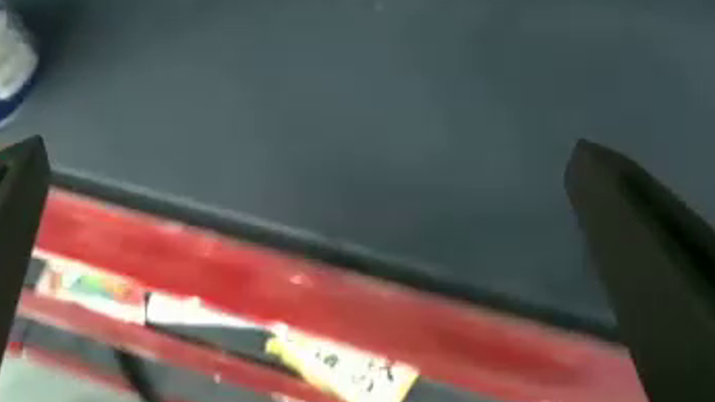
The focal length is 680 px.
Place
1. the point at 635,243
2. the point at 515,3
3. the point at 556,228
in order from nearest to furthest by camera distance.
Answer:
1. the point at 635,243
2. the point at 556,228
3. the point at 515,3

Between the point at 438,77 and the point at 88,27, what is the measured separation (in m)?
0.160

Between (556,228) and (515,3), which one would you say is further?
(515,3)

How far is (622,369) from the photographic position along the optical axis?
242 mm

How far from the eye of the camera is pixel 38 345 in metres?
1.086

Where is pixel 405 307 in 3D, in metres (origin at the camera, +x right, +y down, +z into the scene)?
(0.015, 0.038, 0.251)

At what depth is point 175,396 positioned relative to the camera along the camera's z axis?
3.500 feet

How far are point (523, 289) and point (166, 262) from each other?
0.135 m

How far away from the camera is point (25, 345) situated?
1084 millimetres

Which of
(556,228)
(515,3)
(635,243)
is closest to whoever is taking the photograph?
(635,243)

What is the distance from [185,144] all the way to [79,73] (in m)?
0.065

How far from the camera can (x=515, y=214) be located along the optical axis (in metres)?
0.257

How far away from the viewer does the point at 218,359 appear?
0.667 m

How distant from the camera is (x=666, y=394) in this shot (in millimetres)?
103

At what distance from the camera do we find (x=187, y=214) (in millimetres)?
259

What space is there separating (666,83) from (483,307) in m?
0.114

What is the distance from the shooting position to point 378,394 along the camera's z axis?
623mm

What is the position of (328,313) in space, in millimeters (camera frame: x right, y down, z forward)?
(-13, 43, 265)

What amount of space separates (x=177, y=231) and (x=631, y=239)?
7.24 inches

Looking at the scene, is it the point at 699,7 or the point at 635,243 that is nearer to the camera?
the point at 635,243

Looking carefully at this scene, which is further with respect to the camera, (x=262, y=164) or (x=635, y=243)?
(x=262, y=164)

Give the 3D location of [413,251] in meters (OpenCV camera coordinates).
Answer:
(0.018, 0.018, 0.251)

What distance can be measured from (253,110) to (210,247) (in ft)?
0.199
